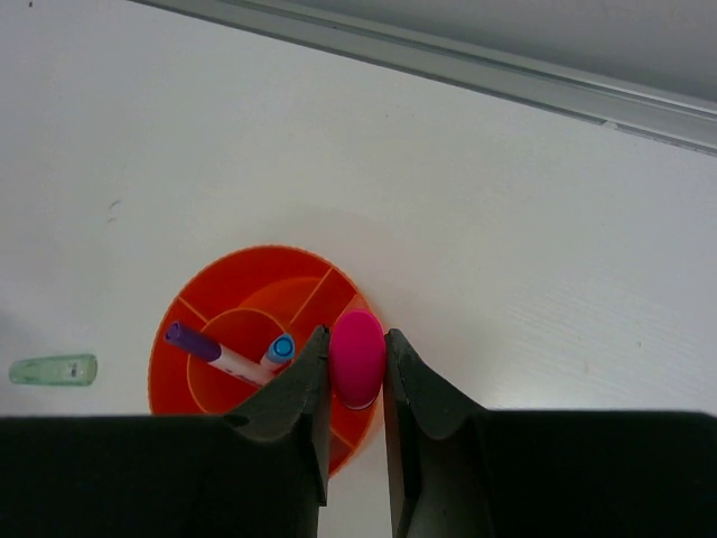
the pink-capped highlighter at (359, 356) depth (from camera): 121 mm
the point at (281, 358)-the metal rail at (449, 68) closer to camera: the point at (281, 358)
the point at (383, 35) depth beyond the point at (382, 269): 73 mm
the point at (662, 229) depth: 321 mm
the point at (472, 191) camera range: 358 mm
